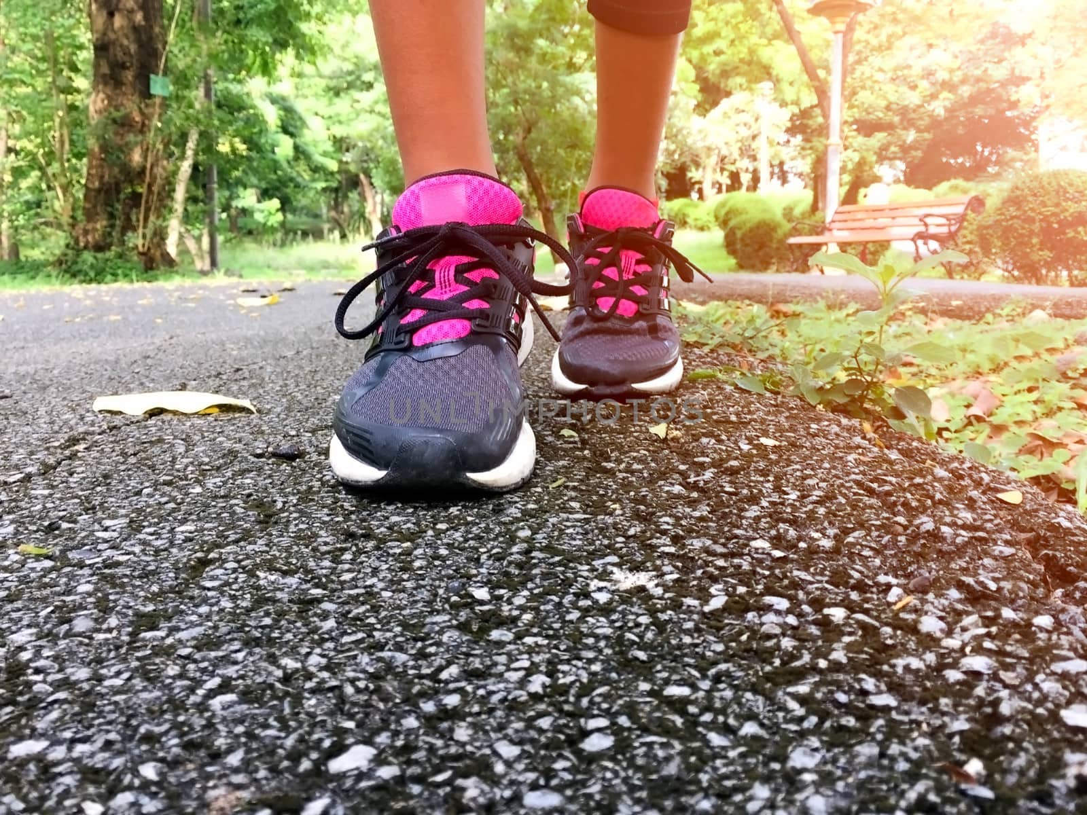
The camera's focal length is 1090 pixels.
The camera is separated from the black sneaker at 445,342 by 21 in.
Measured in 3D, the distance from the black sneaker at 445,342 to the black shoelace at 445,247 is 2 in.
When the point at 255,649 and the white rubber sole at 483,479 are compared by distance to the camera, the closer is the point at 255,649.
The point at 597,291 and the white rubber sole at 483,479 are 9 in apart.
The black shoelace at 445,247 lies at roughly 22 in from the camera.
